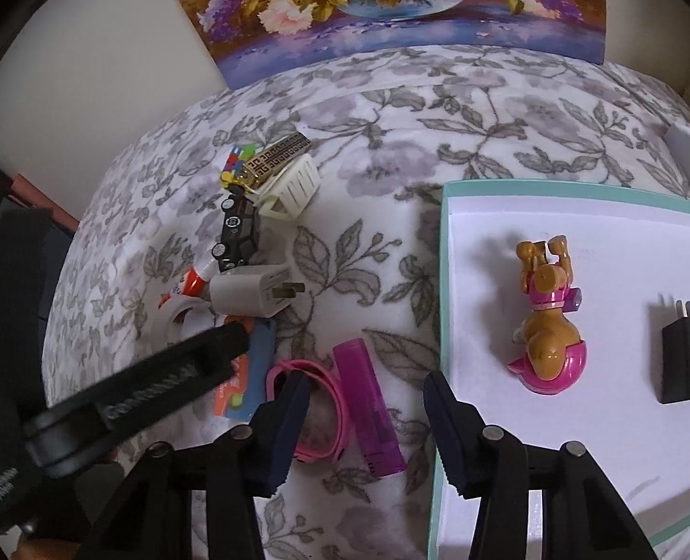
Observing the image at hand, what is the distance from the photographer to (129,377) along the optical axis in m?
0.064

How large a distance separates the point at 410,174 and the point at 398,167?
13 mm

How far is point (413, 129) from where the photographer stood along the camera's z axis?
0.221m

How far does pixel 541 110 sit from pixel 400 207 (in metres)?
0.179

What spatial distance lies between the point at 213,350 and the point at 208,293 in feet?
0.515

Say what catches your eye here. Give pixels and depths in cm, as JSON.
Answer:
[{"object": "tray", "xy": [595, 194], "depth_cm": 13.0}]

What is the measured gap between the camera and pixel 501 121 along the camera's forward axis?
19.8cm

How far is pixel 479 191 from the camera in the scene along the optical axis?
0.157 metres

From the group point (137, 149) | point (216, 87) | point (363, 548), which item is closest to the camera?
point (363, 548)

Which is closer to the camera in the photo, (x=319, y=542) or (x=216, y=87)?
(x=319, y=542)

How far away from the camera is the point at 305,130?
0.879 ft

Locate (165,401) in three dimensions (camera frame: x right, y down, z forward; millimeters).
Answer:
(-55, 35, 71)

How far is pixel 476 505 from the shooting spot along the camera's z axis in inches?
4.32

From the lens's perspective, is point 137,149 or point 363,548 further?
point 137,149

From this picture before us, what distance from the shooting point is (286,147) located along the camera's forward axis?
230 mm

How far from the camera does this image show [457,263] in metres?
0.165

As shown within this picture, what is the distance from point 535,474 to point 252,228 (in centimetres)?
22.1

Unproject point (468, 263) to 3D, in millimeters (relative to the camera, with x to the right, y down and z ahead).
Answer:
(73, -11, 163)
